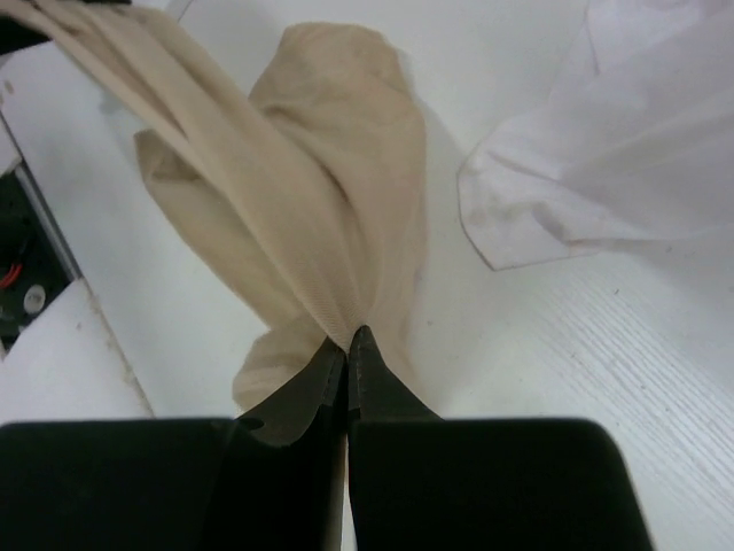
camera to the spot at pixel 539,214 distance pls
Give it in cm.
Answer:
33.2 cm.
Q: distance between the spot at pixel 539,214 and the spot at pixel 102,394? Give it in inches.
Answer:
16.5 in.
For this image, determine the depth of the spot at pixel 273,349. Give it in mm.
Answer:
371 mm.
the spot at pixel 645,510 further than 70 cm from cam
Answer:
Nope.
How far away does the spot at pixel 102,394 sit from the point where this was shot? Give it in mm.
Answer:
425 mm.
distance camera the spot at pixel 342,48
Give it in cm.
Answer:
39.6 cm.
